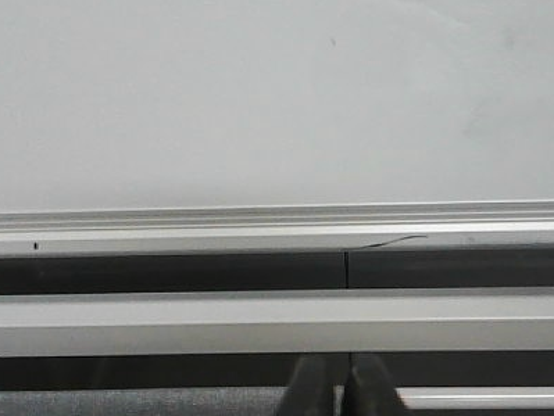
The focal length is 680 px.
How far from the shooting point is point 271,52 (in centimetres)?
22.1

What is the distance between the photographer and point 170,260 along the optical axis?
0.27 m

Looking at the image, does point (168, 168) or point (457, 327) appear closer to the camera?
point (168, 168)

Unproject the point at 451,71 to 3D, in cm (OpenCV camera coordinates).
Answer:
(5.6, -4.4, 21.7)

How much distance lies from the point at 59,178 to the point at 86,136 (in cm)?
2.2

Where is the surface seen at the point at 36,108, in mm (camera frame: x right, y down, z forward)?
(-81, -34, 242)

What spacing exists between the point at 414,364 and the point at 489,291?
52 millimetres

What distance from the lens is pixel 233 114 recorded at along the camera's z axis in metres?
0.23

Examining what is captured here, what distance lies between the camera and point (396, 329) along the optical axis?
11.03 inches

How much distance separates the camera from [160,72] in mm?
230

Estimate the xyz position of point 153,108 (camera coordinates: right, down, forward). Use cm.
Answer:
(-4.2, -3.4, 23.7)

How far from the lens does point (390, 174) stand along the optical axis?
0.24 metres

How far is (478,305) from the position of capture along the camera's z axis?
276mm

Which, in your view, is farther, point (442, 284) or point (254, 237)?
point (442, 284)

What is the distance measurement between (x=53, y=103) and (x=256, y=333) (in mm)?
119

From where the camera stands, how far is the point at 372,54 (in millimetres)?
217

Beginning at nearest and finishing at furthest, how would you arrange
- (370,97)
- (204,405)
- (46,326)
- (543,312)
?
(370,97) → (543,312) → (46,326) → (204,405)

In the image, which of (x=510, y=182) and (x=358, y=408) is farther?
(x=510, y=182)

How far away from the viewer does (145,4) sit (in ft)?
0.71

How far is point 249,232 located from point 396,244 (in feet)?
0.18

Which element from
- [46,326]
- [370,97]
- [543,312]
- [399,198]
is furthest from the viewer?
[46,326]

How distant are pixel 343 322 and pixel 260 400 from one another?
0.222 feet
